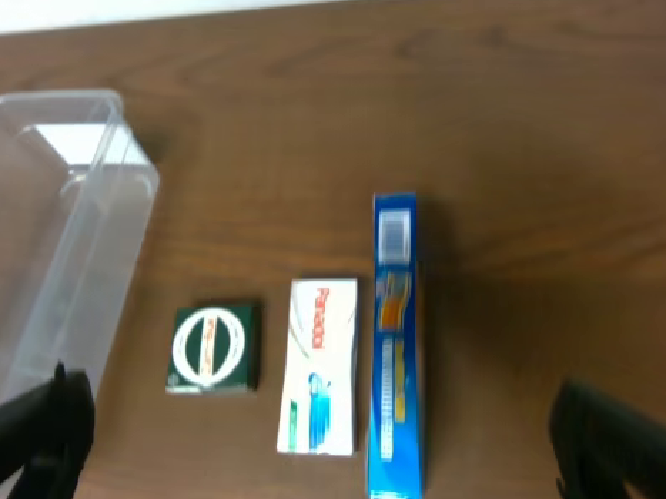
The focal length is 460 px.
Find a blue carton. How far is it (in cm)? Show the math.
Pixel: (397, 408)
Opposite edges: (374, 347), (419, 347)
Size in the image = 419 - 374 = 45 px
Actual size ~ 2.4 cm
Depth = focal length * actual size / size in the image = 460 * 2.4 / 45 = 24.5 cm
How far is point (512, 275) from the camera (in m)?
0.359
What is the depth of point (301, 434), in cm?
30.6
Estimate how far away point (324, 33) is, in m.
0.513
